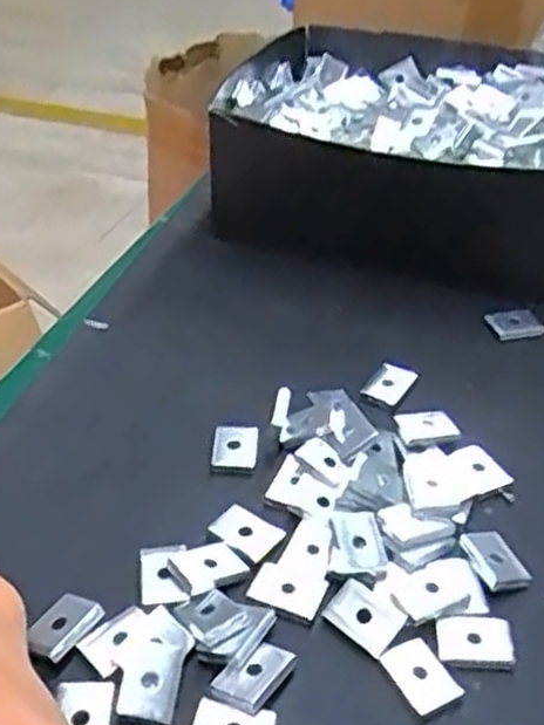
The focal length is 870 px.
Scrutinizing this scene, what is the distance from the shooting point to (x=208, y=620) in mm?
327

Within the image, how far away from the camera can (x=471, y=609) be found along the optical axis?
1.100ft

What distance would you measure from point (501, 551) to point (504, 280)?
21.9 centimetres

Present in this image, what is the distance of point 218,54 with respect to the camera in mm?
1603

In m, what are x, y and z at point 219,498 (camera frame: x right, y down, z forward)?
(-0.024, 0.062, 0.391)

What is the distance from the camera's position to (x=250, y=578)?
352mm

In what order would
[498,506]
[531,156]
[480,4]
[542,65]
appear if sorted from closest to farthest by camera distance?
[498,506]
[531,156]
[542,65]
[480,4]

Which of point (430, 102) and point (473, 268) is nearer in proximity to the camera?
point (473, 268)

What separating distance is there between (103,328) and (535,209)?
25.6 cm

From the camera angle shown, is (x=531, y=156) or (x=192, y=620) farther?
(x=531, y=156)

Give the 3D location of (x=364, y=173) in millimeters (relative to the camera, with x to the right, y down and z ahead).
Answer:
(55, -113, 530)

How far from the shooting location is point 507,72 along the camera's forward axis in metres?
0.63

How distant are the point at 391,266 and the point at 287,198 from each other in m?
0.08

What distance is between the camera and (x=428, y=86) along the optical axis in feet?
2.10

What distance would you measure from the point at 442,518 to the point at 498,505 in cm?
3.8

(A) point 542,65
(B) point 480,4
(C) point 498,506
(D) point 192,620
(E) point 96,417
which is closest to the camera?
(D) point 192,620

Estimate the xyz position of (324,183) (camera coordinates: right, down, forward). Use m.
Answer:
(0.032, -0.110, 0.542)

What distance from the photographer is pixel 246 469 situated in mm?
402

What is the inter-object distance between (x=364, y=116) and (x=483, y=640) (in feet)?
1.32

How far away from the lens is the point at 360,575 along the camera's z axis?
34.3cm

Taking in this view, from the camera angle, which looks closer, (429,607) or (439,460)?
(429,607)

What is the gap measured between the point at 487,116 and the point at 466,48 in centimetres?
8.9

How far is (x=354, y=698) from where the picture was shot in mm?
310
